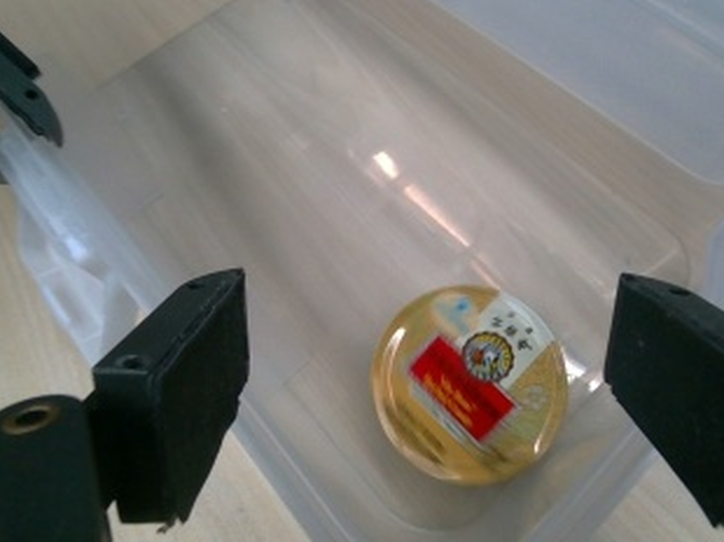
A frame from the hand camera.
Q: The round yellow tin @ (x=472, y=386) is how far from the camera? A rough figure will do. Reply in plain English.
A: Looking through the camera, the round yellow tin @ (x=472, y=386) is about 18 cm away.
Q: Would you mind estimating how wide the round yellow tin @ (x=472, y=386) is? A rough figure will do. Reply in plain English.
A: For the round yellow tin @ (x=472, y=386), the width is 7 cm.
